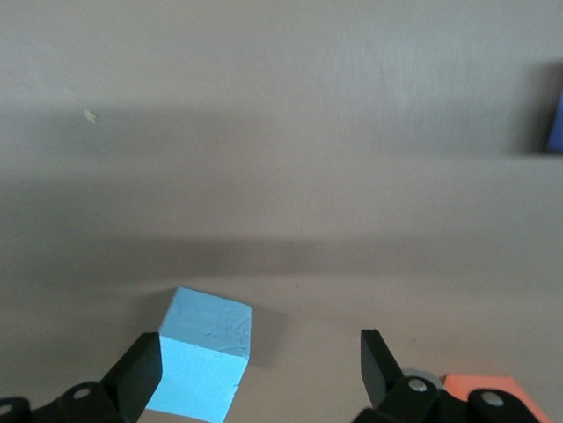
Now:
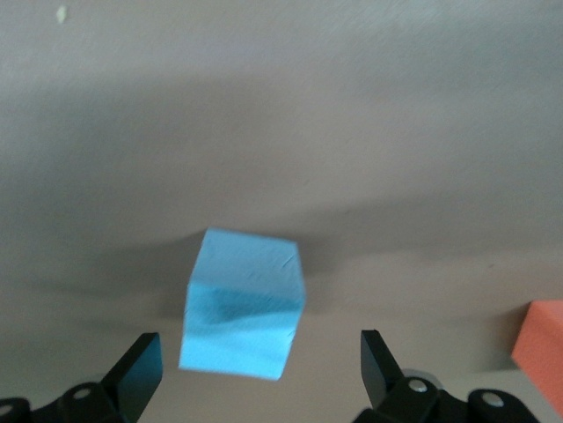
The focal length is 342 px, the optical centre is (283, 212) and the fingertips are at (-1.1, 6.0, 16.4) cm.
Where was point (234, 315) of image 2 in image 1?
[190, 365]
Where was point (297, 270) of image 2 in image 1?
[248, 331]
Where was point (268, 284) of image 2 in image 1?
[222, 342]
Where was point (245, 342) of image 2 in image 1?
[196, 390]
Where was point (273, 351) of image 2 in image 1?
[219, 398]
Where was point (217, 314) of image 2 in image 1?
[176, 363]
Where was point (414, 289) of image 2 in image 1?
[349, 354]
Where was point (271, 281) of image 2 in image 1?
[225, 339]
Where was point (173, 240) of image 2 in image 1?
[147, 294]
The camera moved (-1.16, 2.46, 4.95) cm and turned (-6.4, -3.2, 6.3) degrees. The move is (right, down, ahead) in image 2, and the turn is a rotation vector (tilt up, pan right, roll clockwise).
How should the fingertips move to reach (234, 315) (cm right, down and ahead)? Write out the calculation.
Match in image 1: (190, 365)
Lens distortion: small, but the point shifts too little to triangulate reliably
Depth by eye ≈ 16.4 cm
Right of the camera = (x − centre x) × depth ÷ focal length = (234 − 283) × 16.4 ÷ 342 = -2.3 cm
Down from the camera = (y − centre y) × depth ÷ focal length = (315 − 212) × 16.4 ÷ 342 = 4.9 cm
Offset = (right, down, depth) − fingertips = (-2.3, 4.9, 16.4) − (-1.1, 6.0, 16.4) = (-1.2, -1.1, 0.0) cm
Is that point where the fingertips would close? maybe
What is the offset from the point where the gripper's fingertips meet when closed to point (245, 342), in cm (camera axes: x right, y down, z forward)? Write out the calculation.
Match in image 1: (196, 390)
Lens distortion: small
With the camera's turn undone = (196, 390) rotated by (6.4, 3.2, -6.3) degrees = (237, 349)
Shift in x = 237 − 245 = -8 px, too small to triangulate
Depth by eye ≈ 17.0 cm
Right of the camera = (x − centre x) × depth ÷ focal length = (245 − 283) × 17.0 ÷ 342 = -1.9 cm
Down from the camera = (y − centre y) × depth ÷ focal length = (342 − 212) × 17.0 ÷ 342 = 6.5 cm
Offset = (right, down, depth) − fingertips = (-1.9, 6.5, 17.0) − (-1.1, 6.0, 16.4) = (-0.8, 0.5, 0.6) cm
Is that point where the fingertips would close? maybe
